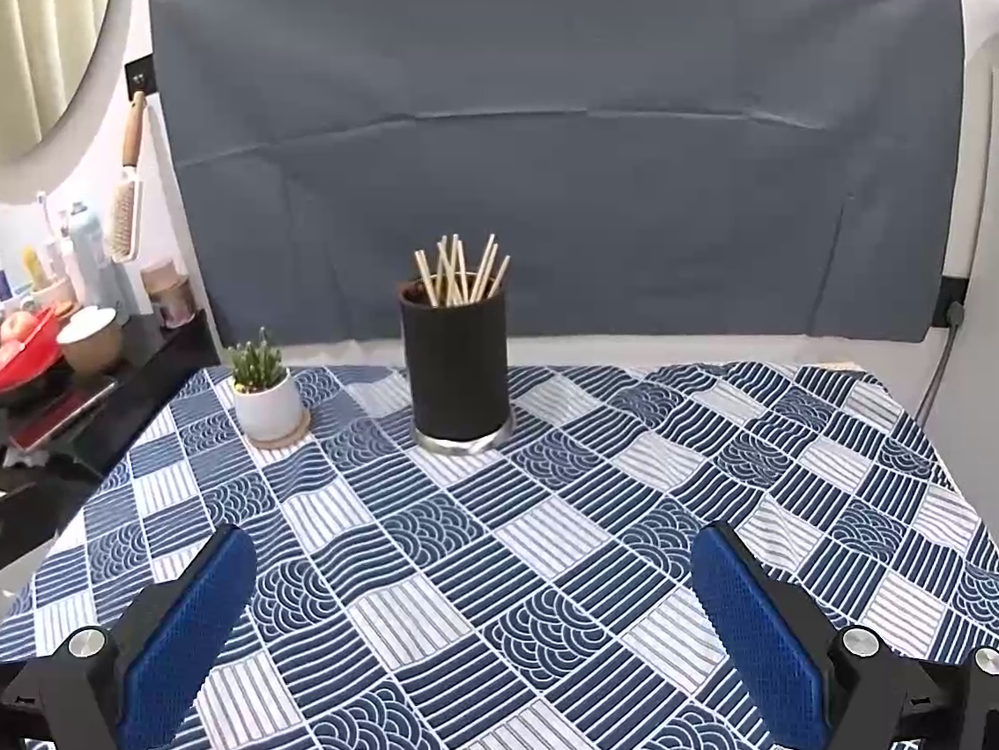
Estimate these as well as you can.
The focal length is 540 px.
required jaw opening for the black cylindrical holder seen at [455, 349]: 10 cm.
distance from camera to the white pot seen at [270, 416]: 57 cm.
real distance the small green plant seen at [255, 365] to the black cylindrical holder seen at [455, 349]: 23 cm.
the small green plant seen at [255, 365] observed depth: 57 cm.
